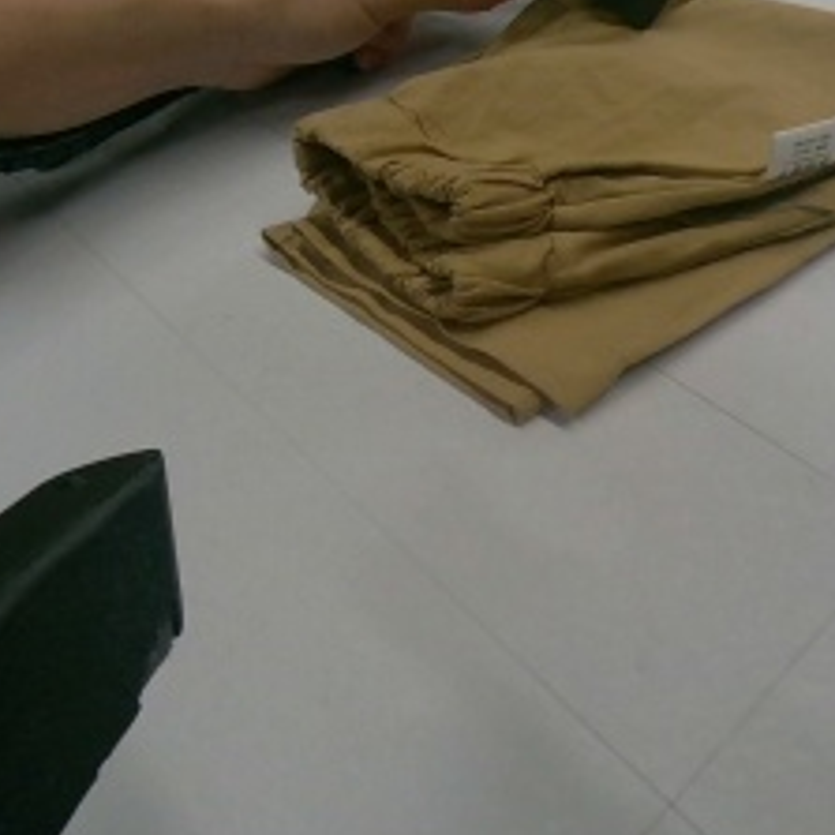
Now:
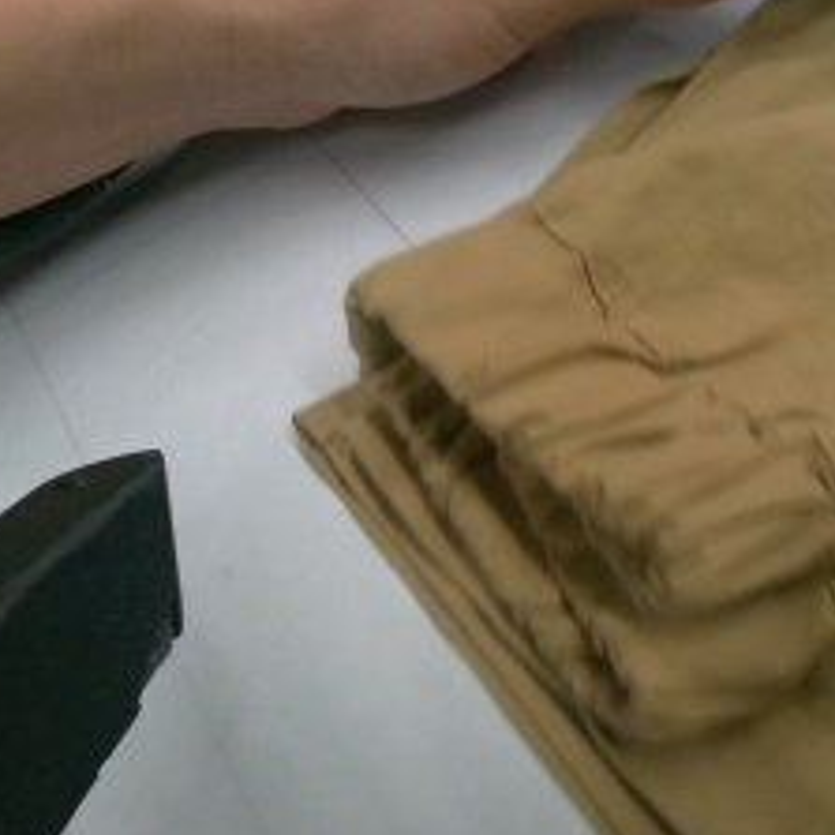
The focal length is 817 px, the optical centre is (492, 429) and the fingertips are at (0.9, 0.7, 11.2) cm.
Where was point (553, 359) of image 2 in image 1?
[403, 148]
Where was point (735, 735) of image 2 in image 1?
[515, 316]
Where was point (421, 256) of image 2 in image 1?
[331, 113]
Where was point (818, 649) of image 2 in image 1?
[543, 256]
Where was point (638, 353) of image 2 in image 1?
[447, 149]
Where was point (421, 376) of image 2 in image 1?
[336, 177]
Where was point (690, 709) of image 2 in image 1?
[484, 283]
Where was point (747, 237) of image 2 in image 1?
[506, 112]
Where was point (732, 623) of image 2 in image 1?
[500, 245]
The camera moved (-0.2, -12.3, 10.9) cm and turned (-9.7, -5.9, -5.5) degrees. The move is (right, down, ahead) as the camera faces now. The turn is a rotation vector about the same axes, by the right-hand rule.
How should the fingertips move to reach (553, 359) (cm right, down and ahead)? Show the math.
In image 1: (403, 148)
Lens distortion: small
Corrected for the turn = (403, 148) rotated by (9.7, 5.9, 5.5) degrees = (520, -20)
Shift in y = -20 - 359 = -379 px
Pixels from centre = -20 - 429 = -449 px
Depth = (focal length * move down - pixels from centre * move ahead) / shift = (817 * (-12.3) - (-449) * 10.9) / (-379) = (-10049.1 - (-4894.1)) / (-379) = -5155 / (-379) = 13.6 cm
Right of the camera = (x - centre x) * depth / focal length = (553 - 492) * 13.6 / 817 = 1.0 cm
Down from the camera = (y - centre y) * depth / focal length = (359 - 429) * 13.6 / 817 = -1.2 cm
From the fingertips = (right, down, depth) - fingertips = (1.0, -1.2, 13.6) - (0.9, 0.7, 11.2) = (0.1, -1.9, 2.4) cm
If I closed now, would that point be between the fingertips? no
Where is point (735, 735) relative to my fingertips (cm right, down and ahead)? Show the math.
In image 1: (515, 316)
Lens distortion: small
Corrected for the turn = (515, 316) rotated by (9.7, 5.9, 5.5) degrees = (621, 176)
Shift in y = 176 - 735 = -559 px
Pixels from centre = 176 - 429 = -253 px
Depth = (focal length * move down - pixels from centre * move ahead) / shift = (817 * (-12.3) - (-253) * 10.9) / (-559) = (-10049.1 - (-2757.7)) / (-559) = -7291.4 / (-559) = 13.0 cm
Right of the camera = (x - centre x) * depth / focal length = (735 - 492) * 13.0 / 817 = 3.9 cm
Down from the camera = (y - centre y) * depth / focal length = (735 - 429) * 13.0 / 817 = 4.9 cm
From the fingertips = (right, down, depth) - fingertips = (3.9, 4.9, 13.0) - (0.9, 0.7, 11.2) = (3.0, 4.2, 1.8) cm
If I closed now, would that point be between the fingertips? no
